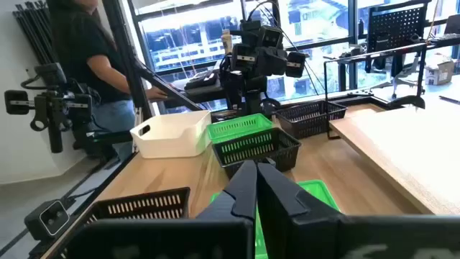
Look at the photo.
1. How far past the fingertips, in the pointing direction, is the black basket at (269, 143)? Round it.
About 40 cm
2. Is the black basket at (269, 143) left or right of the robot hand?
Right
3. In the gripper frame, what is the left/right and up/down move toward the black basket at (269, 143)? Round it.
7 cm right; 16 cm down
